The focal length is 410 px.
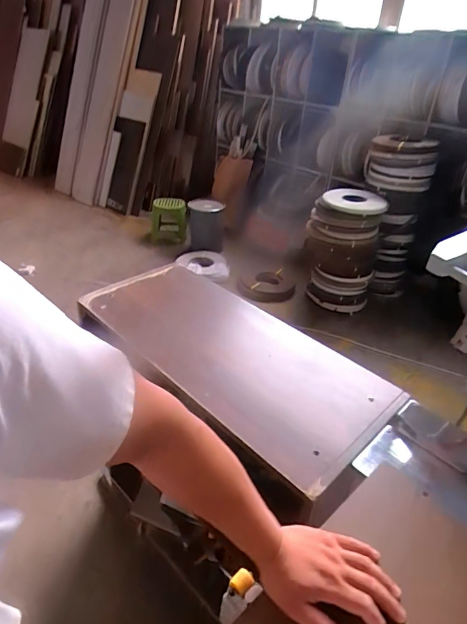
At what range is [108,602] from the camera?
1295 mm

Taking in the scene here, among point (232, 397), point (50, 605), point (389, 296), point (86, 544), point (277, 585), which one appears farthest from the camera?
point (389, 296)

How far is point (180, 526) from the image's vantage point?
1.40 meters

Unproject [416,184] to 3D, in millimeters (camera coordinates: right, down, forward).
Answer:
(1088, -758, 2421)

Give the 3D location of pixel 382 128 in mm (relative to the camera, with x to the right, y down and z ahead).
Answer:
(823, -1010, 2247)

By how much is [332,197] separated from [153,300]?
160.5cm

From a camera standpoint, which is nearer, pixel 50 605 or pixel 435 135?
pixel 50 605

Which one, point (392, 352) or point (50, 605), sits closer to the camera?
point (50, 605)

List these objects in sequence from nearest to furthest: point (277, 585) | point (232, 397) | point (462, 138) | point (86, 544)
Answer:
point (277, 585)
point (232, 397)
point (86, 544)
point (462, 138)

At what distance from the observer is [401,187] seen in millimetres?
2473

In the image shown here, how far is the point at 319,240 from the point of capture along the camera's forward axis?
2.61 meters

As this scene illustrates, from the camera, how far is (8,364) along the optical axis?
0.773 feet

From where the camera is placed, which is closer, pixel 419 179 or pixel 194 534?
pixel 194 534

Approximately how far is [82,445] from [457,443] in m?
0.78

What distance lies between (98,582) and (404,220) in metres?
2.48

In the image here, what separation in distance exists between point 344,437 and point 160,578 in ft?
3.16

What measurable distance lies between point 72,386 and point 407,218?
269.3cm

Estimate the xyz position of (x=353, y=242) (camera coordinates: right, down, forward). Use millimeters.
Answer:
(726, -420, 2469)

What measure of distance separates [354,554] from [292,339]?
525 millimetres

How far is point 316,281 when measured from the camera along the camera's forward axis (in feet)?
8.36

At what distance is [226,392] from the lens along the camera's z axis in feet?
2.85

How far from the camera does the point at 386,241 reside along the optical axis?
2.59 meters

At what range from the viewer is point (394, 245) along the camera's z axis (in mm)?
2610
